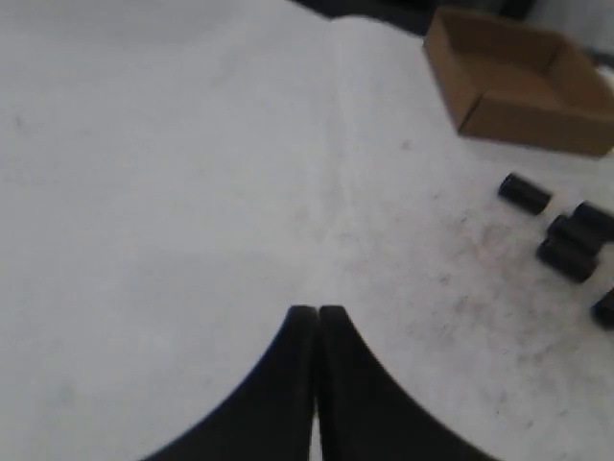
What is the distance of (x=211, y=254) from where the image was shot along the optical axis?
0.26 m

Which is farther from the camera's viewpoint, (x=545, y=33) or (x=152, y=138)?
(x=545, y=33)

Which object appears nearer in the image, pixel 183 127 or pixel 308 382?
pixel 308 382

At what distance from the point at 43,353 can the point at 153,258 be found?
0.07 m

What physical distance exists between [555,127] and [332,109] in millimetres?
191

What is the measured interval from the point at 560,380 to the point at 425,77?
0.981 ft

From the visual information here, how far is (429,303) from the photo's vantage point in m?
0.27

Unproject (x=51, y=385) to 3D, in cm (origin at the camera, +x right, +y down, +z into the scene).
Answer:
(-10.4, 7.1, 19.4)

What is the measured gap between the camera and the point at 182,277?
0.800ft

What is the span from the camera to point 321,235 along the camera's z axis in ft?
0.94

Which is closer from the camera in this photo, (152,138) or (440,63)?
(152,138)

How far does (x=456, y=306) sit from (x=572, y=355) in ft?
0.23

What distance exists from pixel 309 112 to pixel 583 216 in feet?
0.69

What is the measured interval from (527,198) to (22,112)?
346mm

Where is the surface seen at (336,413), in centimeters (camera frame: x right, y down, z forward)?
(0.5, 3.3, 7.7)

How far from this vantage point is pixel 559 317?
0.29 m

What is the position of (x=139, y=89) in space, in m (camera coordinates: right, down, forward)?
(-0.120, -0.086, 0.340)

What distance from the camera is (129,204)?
0.878ft

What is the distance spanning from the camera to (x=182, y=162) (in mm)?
300

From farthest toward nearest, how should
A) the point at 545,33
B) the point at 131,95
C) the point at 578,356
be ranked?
the point at 545,33, the point at 131,95, the point at 578,356

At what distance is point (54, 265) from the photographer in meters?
0.23

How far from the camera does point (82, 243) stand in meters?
0.24

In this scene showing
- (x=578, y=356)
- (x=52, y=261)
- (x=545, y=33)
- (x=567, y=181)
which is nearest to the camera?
(x=52, y=261)
